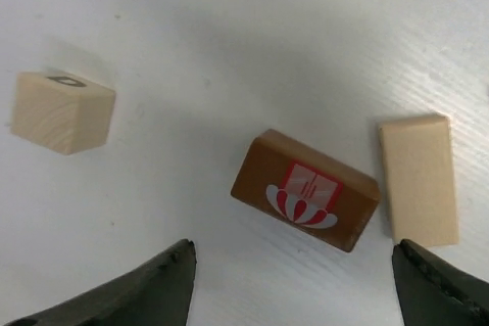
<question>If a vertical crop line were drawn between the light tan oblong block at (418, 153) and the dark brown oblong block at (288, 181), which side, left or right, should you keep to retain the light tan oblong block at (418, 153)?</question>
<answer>right</answer>
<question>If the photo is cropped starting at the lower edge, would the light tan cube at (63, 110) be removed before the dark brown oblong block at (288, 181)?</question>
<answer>no</answer>
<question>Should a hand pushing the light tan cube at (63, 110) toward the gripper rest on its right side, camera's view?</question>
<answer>no</answer>
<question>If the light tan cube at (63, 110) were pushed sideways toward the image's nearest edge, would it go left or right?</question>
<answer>left</answer>
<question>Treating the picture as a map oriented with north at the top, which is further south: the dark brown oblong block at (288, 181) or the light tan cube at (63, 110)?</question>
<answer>the dark brown oblong block</answer>
